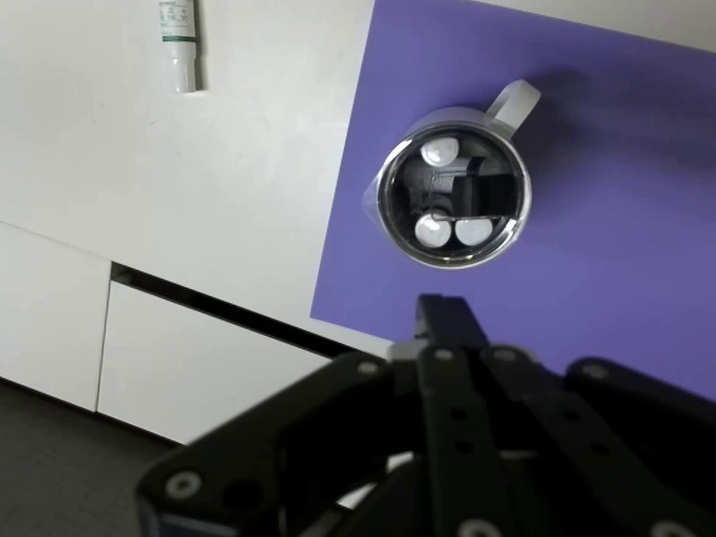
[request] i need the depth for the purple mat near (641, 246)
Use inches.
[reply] It's about 16 inches away.
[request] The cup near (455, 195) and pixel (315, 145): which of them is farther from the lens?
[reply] I think pixel (315, 145).
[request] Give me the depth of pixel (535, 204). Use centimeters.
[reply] Roughly 40 centimeters.
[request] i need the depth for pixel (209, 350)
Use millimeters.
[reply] It's about 500 millimeters away.
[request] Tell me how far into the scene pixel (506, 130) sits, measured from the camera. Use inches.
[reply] Approximately 12 inches.
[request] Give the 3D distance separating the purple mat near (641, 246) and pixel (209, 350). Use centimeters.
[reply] About 37 centimeters.
